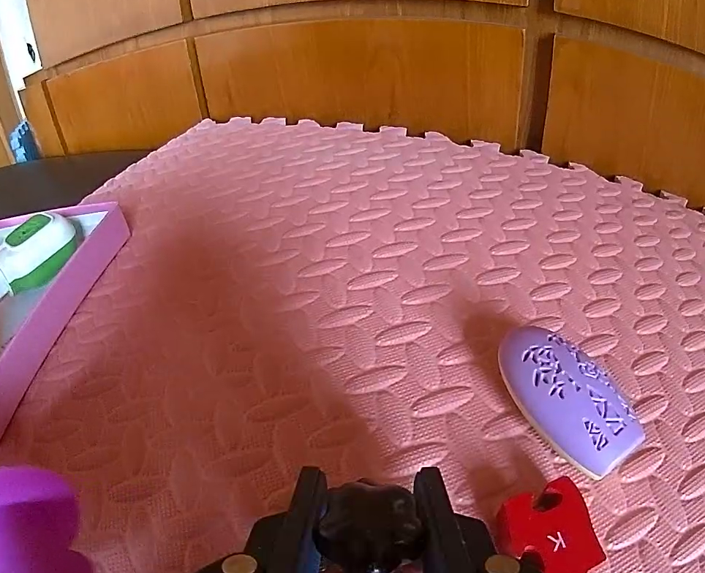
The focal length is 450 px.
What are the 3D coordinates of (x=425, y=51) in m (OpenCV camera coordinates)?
(0.064, -0.222, 0.376)

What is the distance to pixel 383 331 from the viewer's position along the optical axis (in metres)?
0.223

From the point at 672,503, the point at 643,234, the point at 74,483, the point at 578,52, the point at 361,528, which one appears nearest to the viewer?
the point at 361,528

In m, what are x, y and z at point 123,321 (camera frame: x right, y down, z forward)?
(-0.135, 0.017, 0.243)

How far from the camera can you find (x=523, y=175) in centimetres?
35.0

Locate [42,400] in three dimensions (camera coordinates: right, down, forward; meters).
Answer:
(-0.171, 0.055, 0.199)

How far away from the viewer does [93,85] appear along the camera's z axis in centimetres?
56.9

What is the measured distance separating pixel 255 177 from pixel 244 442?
246 millimetres

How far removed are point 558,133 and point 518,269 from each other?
0.639 feet

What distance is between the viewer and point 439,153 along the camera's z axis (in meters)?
0.383

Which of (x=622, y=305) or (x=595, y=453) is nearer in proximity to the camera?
(x=595, y=453)

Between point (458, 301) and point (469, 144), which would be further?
point (469, 144)

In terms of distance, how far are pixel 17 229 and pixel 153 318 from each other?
14.7 centimetres

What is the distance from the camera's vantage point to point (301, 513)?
0.092 metres

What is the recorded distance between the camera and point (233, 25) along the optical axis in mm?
434

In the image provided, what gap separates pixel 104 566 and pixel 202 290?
16.3 centimetres

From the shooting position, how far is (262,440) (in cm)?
17.9

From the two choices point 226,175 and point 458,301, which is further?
point 226,175

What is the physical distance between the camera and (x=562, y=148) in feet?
1.223

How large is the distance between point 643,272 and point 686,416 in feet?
0.374

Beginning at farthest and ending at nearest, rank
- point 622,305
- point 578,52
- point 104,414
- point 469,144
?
point 469,144
point 578,52
point 622,305
point 104,414

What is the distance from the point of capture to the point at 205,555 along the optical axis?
0.458ft

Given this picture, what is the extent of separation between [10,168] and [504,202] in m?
0.945
